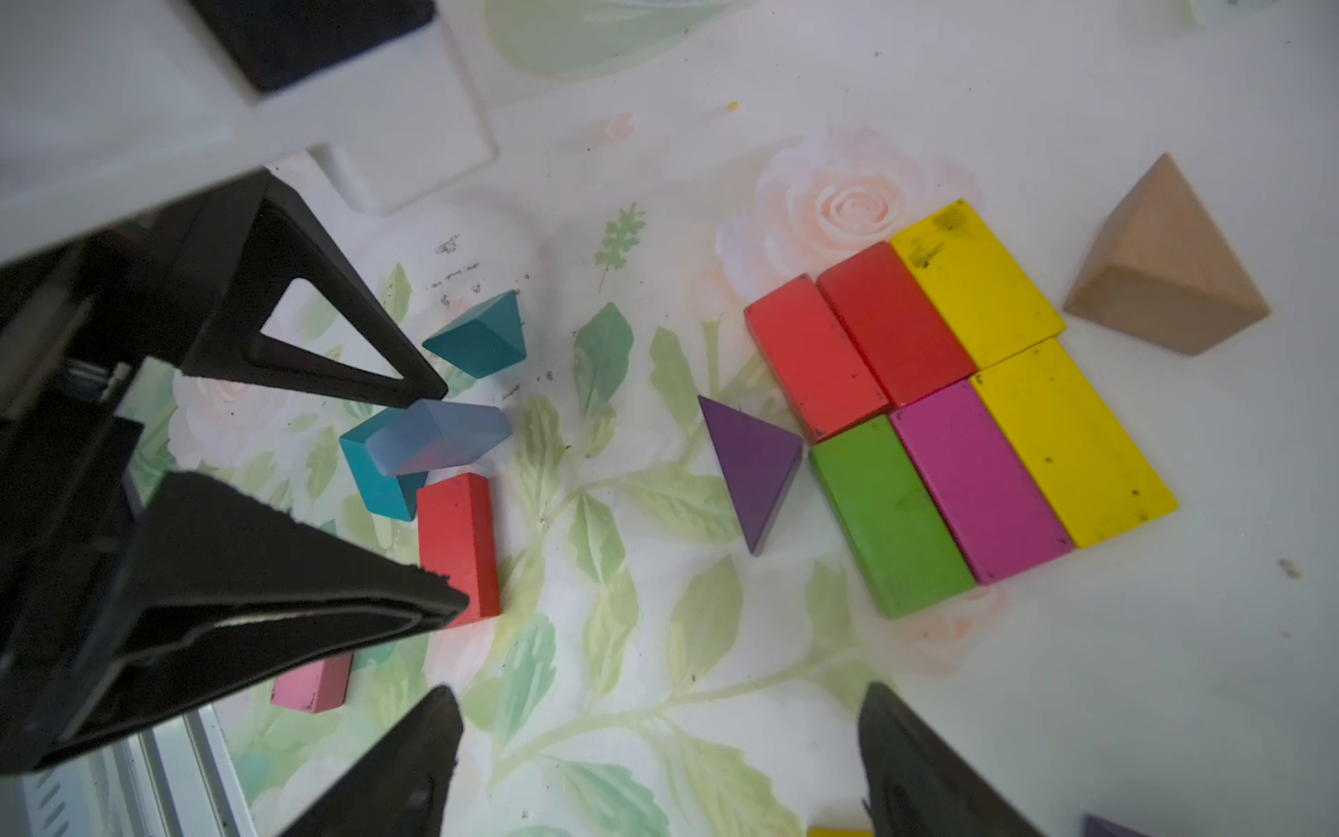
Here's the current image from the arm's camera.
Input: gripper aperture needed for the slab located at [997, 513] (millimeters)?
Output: Approximately 29 mm
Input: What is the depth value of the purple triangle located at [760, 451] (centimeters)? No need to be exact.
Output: Approximately 16 cm
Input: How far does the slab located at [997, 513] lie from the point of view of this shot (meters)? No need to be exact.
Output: Approximately 0.15 m
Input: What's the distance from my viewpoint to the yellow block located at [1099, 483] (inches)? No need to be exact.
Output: Approximately 6 in
